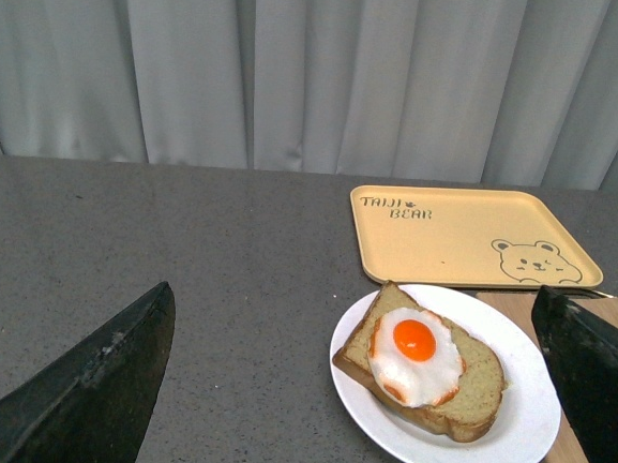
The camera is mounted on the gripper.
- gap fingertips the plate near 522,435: 329 millimetres
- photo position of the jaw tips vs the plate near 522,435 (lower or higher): higher
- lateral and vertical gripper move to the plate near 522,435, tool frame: 162 millimetres to the right, then 253 millimetres down
